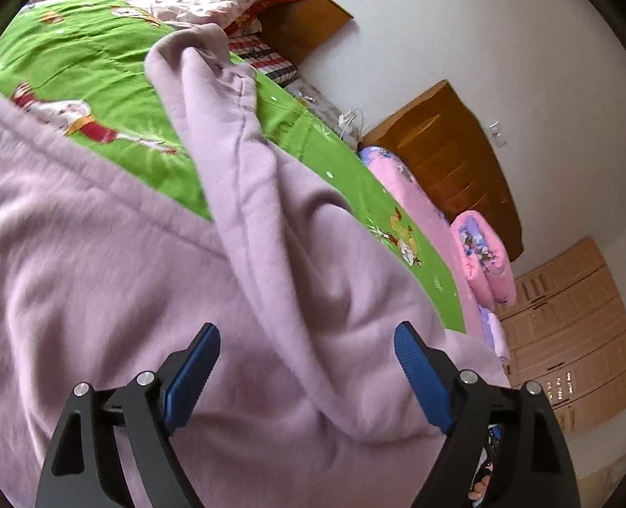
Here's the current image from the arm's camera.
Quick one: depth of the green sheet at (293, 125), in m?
Estimated at 0.328 m.
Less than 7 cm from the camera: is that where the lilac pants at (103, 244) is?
nope
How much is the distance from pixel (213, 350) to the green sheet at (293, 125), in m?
0.322 m or so.
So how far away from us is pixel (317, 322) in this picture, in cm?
The depth is 15.9 cm.
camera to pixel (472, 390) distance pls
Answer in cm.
I'd say 6.0 cm.
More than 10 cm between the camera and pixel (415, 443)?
yep
